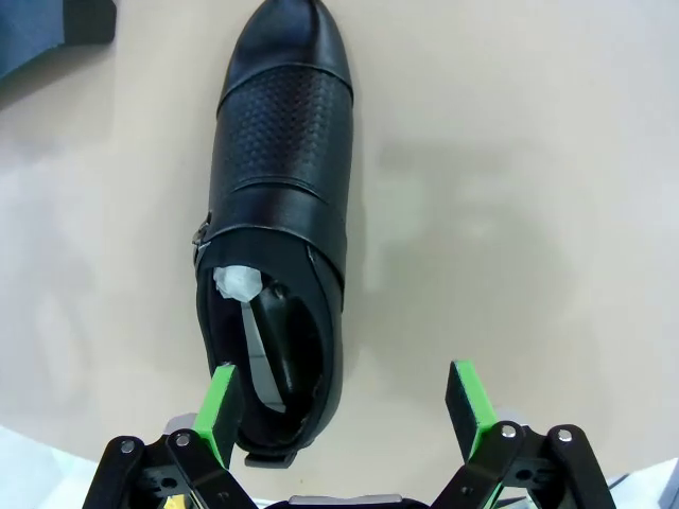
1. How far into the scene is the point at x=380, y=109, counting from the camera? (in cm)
22.8
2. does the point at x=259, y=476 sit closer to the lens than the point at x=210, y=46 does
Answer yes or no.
no
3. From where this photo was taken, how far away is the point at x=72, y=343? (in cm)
29.4
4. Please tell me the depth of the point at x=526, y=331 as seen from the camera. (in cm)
24.2
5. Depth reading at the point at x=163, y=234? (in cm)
26.1
